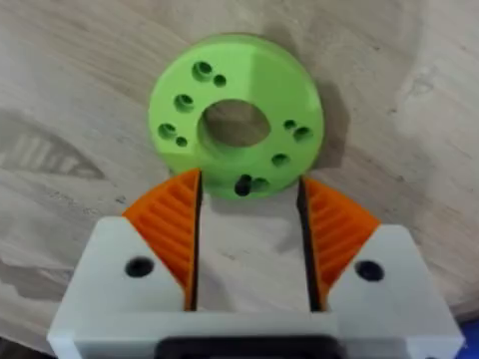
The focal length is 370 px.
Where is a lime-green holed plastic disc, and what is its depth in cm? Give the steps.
Location: (236, 68)
Endpoints: (180, 55), (293, 180)
Apparent span = √((293 − 180)² + (180 − 55)²) = 169 px
Actual span ≈ 9.0 cm
Distance from the camera = focal length × actual span / apparent span = 370 × 9.0 / 169 = 19.7 cm
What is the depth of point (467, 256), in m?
0.241
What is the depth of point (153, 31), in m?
0.178
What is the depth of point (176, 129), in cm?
19.8
